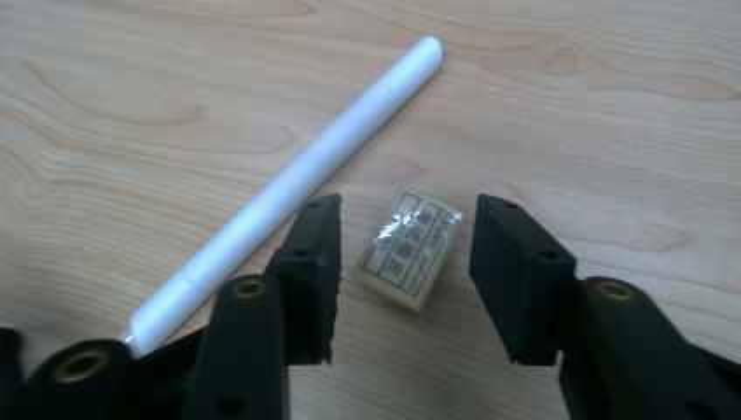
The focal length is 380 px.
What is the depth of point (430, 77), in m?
0.143
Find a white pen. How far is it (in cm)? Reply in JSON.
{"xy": [289, 188], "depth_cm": 12.5}
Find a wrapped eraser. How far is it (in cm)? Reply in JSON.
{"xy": [408, 247], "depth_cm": 11.1}
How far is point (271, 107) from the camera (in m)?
0.150
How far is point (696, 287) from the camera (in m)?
0.110
